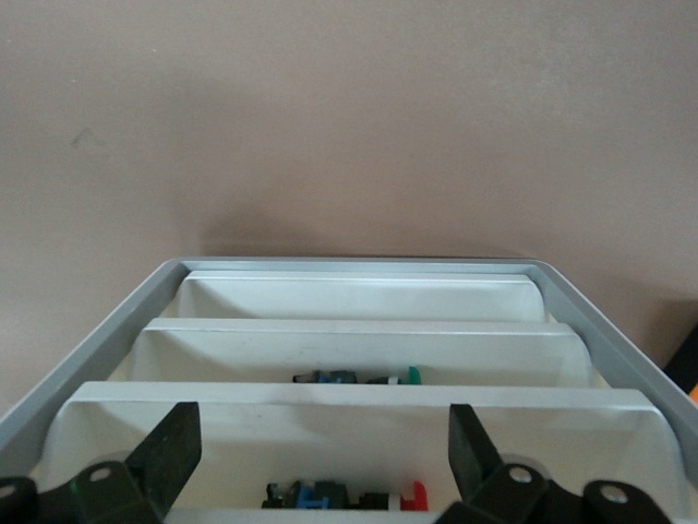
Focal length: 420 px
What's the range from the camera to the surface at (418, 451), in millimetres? 190 mm.
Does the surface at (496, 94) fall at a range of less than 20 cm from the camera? No.
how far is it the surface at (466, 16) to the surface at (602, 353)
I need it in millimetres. 210 mm.
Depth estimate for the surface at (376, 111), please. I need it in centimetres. 27.9 cm.
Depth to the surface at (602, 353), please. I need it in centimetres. 22.6 cm.
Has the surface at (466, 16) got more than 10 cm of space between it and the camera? Yes.
